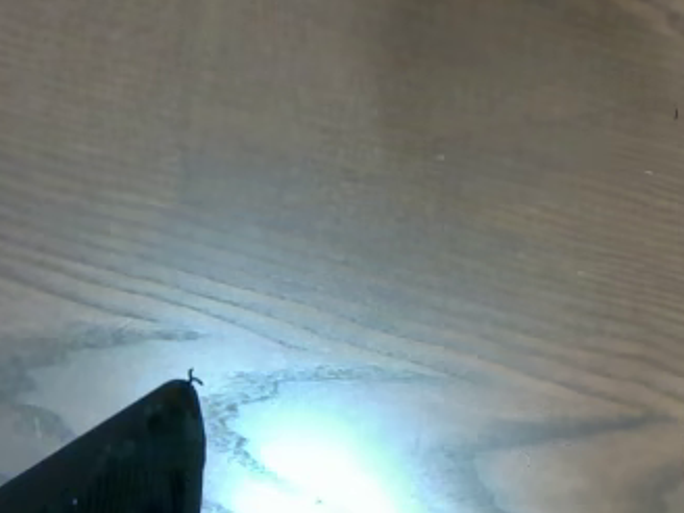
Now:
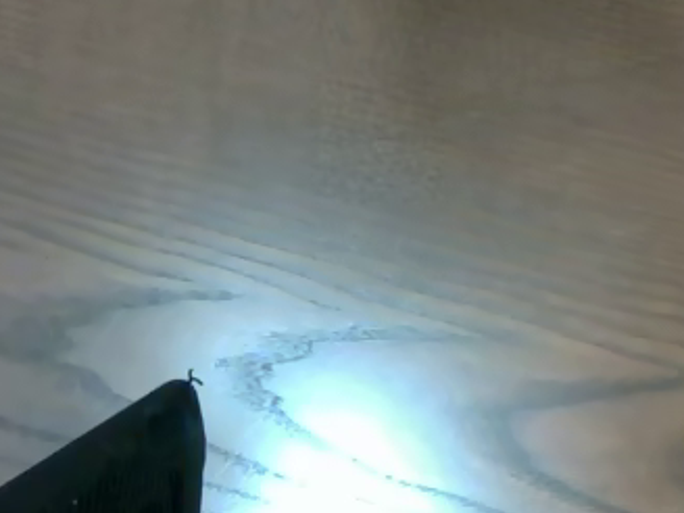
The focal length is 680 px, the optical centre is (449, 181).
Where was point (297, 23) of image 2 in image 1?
[268, 67]
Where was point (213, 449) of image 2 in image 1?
hidden
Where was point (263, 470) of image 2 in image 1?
[227, 512]
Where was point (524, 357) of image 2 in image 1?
[489, 397]
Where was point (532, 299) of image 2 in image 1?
[498, 339]
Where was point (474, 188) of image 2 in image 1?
[441, 229]
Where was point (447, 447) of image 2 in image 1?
[412, 488]
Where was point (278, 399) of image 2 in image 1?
[243, 440]
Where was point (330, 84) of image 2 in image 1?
[300, 126]
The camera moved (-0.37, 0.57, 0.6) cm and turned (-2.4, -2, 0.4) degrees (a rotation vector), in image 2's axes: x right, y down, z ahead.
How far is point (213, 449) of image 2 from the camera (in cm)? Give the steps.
In image 1: hidden, so can't triangulate
Depth by eye ~ 29.9 cm
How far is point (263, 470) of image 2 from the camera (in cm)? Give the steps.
In image 1: (227, 512)
Lens distortion: small
Corrected for the turn = (227, 512) rotated by (2.4, 2, -0.4) degrees = (259, 476)
Parallax in y = 476 - 470 = 6 px, too small to triangulate
Depth by eye ~ 30.2 cm
